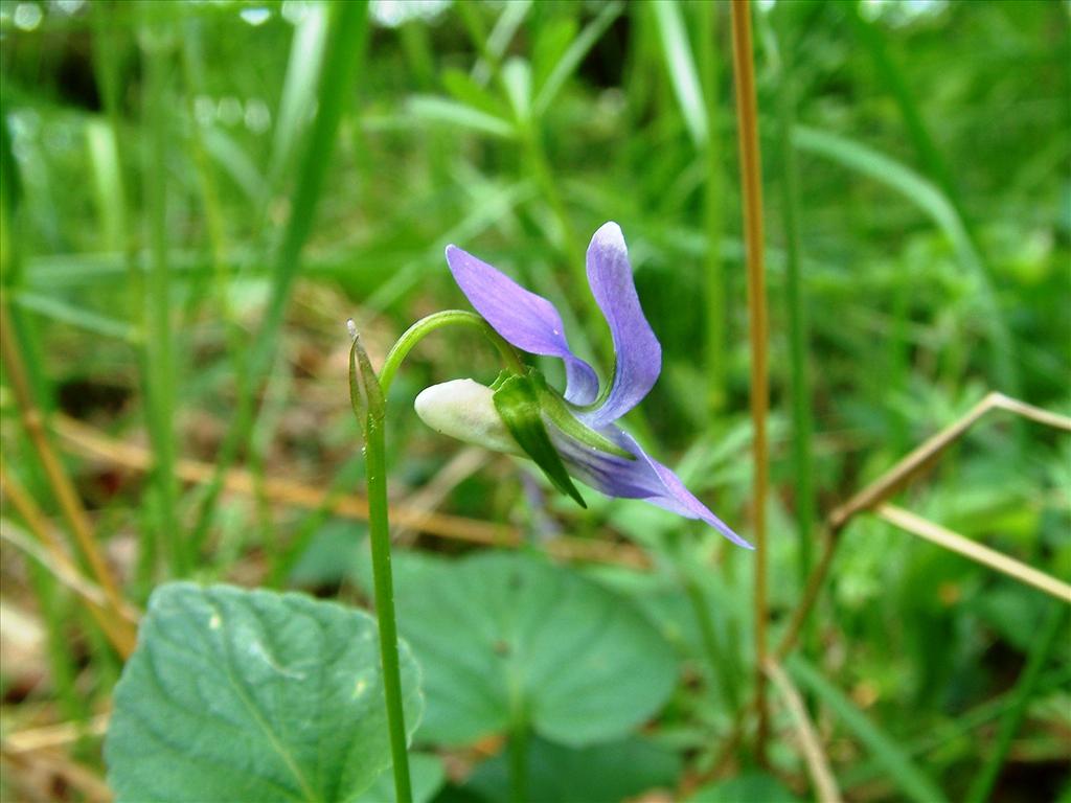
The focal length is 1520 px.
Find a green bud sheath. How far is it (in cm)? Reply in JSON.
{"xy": [531, 430], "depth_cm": 8.4}
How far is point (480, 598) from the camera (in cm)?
13.1
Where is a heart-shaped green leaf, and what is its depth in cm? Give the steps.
Pixel: (528, 651)
Endpoints: (400, 615), (671, 689)
Size in the image = sqrt((671 - 400)^2 + (689 - 615)^2) = 281 px
Real size: about 2.3 cm
Depth = focal length * real size / size in the image = 1520 * 2.3 / 281 = 12.4 cm
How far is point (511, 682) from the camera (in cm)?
12.3
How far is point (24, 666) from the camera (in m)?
0.16
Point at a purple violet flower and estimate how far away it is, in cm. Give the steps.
Pixel: (583, 384)
Endpoints: (454, 246), (747, 547)
Size in the image = sqrt((747 - 454)^2 + (547 - 246)^2) = 420 px
Real size: about 2.3 cm
Depth = focal length * real size / size in the image = 1520 * 2.3 / 420 = 8.3 cm
